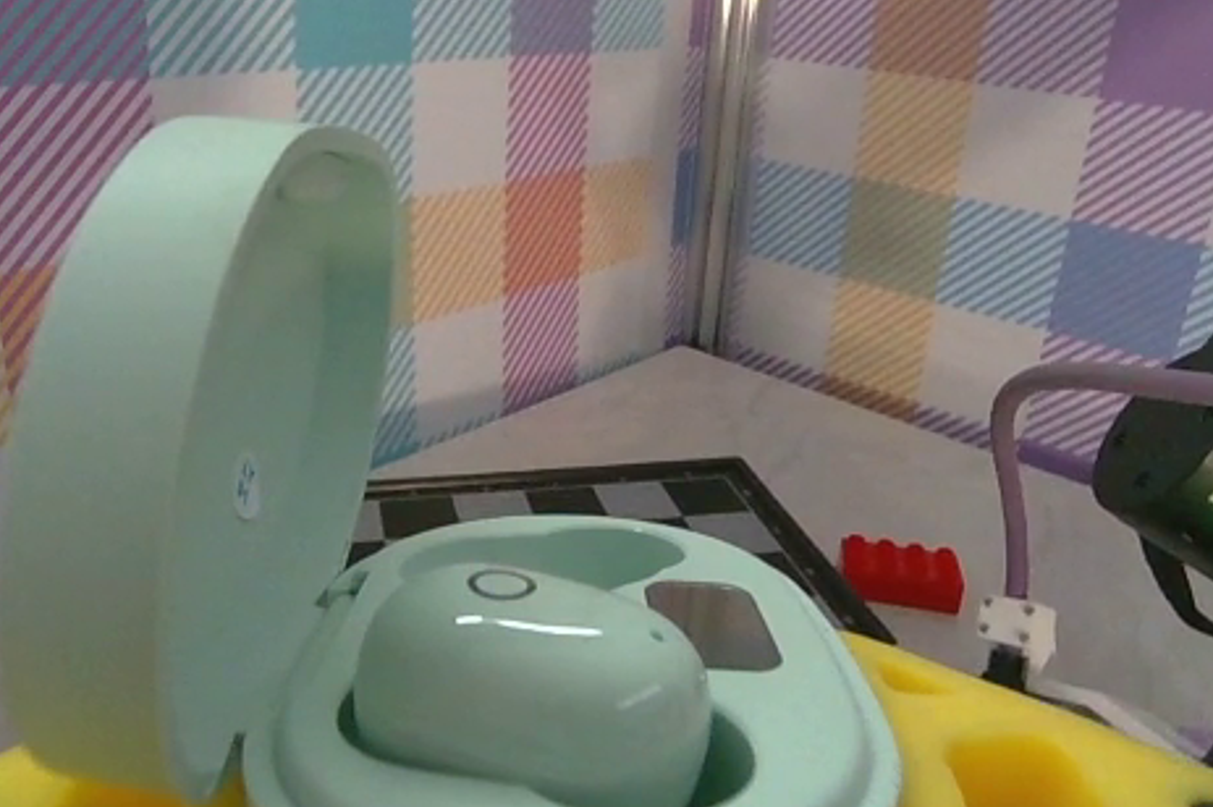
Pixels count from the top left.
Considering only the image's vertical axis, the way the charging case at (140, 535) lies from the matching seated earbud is up.
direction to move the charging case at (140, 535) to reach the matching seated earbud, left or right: right
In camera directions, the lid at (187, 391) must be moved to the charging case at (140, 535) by 0.2 centimetres left, 0.7 centimetres down and 0.0 centimetres back.
